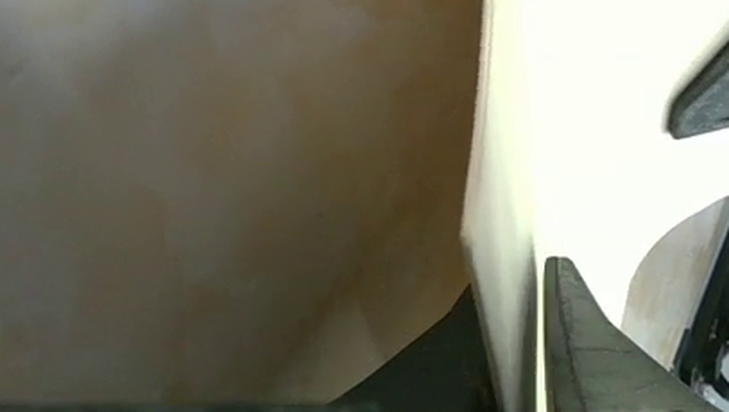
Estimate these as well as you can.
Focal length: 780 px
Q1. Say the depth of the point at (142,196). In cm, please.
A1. 9.5cm.

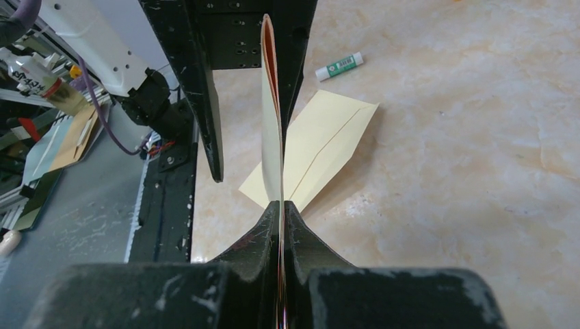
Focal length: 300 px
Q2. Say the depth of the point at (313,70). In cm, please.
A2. 54.7cm.

